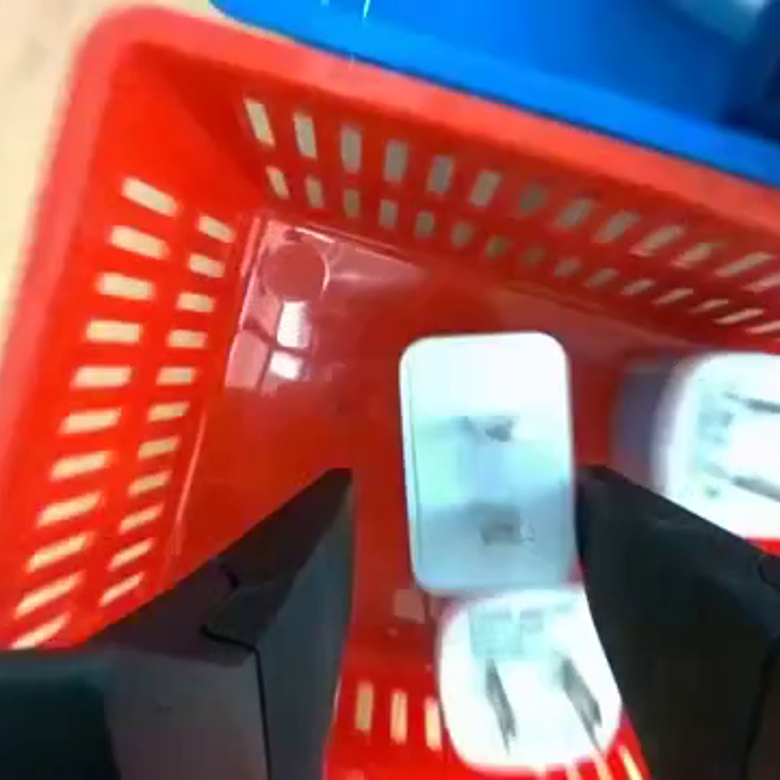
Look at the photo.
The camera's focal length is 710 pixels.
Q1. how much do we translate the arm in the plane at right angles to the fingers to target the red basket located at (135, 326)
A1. 5.5 cm to the left, 2.4 cm up

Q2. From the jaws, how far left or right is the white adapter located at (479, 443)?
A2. 0.1 cm to the left

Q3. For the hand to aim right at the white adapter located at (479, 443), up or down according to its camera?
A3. up

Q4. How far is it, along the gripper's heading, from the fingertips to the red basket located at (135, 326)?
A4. 1.3 cm

